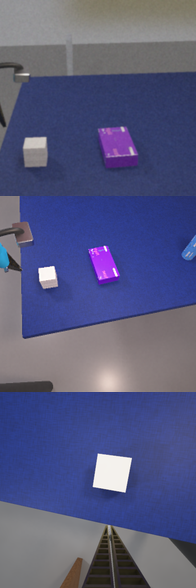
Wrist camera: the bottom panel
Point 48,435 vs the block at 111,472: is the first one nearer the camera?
no
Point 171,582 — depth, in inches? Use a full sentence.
The camera is separated from point 171,582 by 42.9 inches.
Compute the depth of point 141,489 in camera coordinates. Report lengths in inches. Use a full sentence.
Point 141,489 lies at roughly 9.6 inches from the camera.
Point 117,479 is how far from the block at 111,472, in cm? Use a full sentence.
The segment joining the block at 111,472 and point 117,479 has a length of 1.5 centimeters.
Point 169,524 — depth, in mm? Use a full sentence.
The camera sees point 169,524 at a depth of 235 millimeters.
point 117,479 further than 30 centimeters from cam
no
